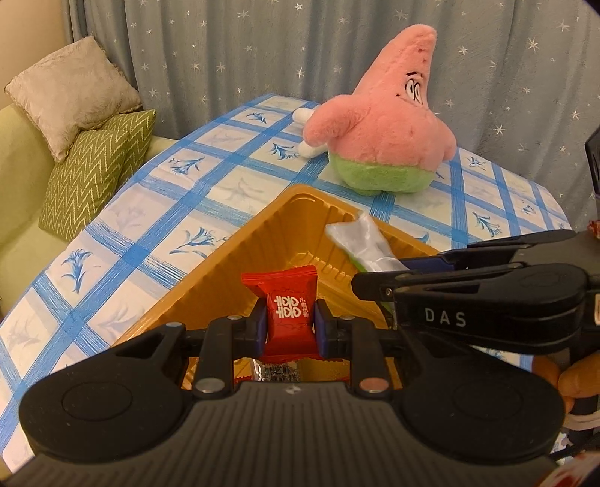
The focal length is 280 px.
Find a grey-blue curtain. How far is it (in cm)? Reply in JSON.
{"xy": [263, 56], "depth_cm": 62.7}
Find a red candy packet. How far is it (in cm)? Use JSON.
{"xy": [287, 318], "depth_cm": 13.7}
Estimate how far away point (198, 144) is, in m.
0.450
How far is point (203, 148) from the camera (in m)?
0.441
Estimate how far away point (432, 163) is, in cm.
31.3
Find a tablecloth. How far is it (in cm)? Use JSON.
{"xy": [210, 187], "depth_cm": 36.9}
